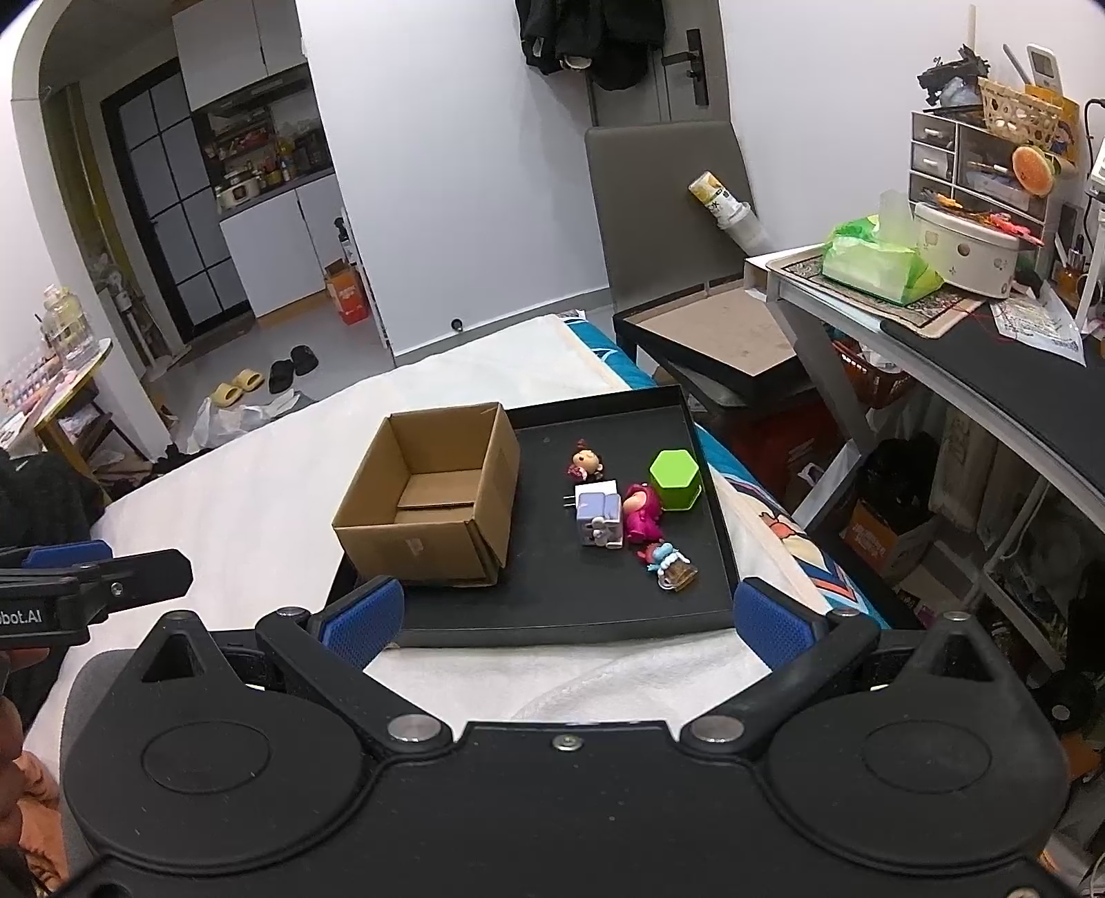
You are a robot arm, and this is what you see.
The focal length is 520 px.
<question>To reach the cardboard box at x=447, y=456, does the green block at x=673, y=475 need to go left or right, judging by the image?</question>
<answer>left</answer>
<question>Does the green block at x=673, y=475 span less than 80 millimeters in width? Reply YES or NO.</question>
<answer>YES</answer>
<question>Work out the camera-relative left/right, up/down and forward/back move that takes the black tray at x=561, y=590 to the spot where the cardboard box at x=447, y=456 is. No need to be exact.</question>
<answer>147 millimeters to the left, 131 millimeters up and 148 millimeters forward</answer>
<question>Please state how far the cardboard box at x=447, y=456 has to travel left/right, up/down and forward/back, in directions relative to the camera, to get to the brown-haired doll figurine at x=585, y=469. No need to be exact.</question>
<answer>173 millimeters to the right, 14 millimeters down and 48 millimeters back</answer>
